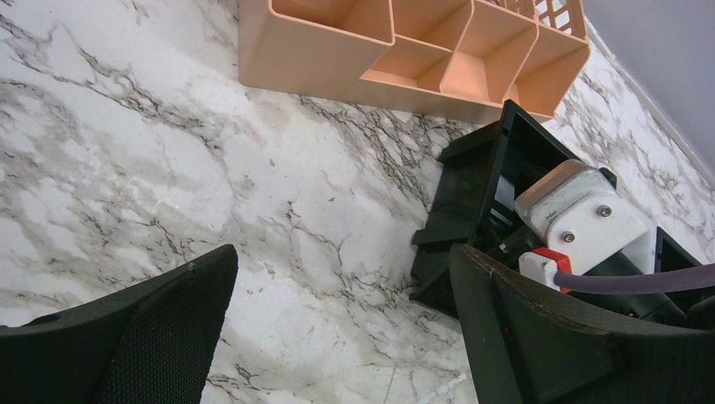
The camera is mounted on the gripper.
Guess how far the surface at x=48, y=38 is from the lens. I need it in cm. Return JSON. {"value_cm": 22.3}
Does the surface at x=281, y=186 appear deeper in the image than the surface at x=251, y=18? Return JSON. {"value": true}
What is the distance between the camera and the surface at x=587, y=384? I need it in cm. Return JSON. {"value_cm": 6.2}
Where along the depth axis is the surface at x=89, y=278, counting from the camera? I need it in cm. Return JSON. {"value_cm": 21.4}
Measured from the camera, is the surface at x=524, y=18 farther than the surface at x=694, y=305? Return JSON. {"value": true}
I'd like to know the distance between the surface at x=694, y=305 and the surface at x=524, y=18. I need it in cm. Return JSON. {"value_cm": 25.0}
